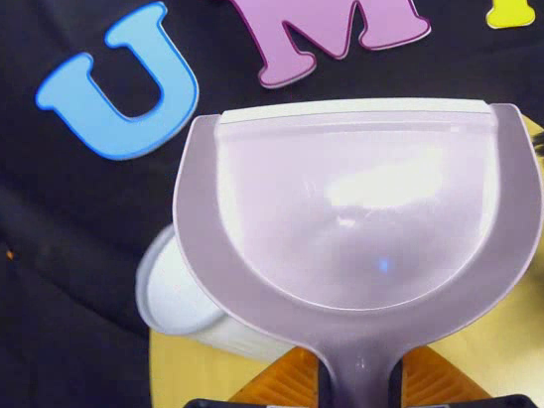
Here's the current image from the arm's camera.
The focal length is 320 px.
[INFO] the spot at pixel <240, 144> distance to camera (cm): 16
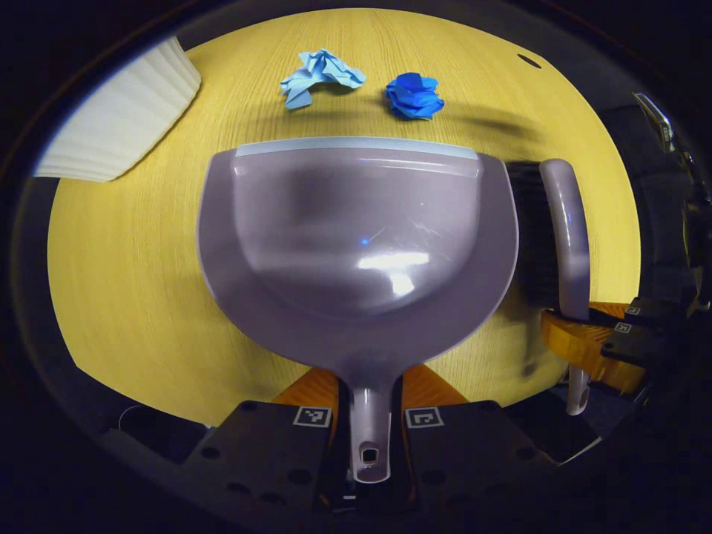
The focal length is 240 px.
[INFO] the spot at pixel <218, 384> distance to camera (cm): 18
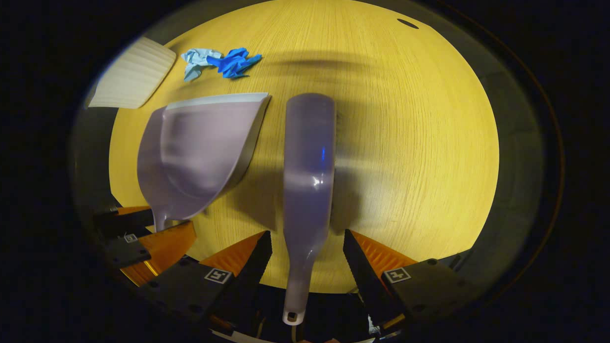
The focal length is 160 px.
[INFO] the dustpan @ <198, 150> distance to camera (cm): 17
